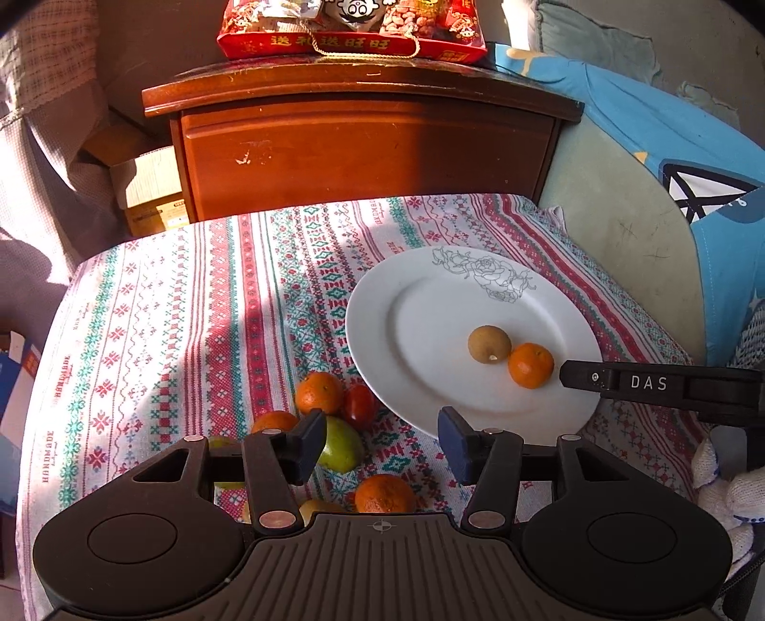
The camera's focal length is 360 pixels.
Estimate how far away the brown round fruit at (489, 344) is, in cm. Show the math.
Actual size: about 3.1 cm
Endpoints: (467, 344), (511, 344)
Apparent size = 511 - 467 = 44 px
Distance from the camera = focal length * actual size / apparent size = 360 * 3.1 / 44 = 25.4 cm
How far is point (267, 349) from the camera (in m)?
0.245
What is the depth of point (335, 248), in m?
0.325
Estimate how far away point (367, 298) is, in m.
0.273
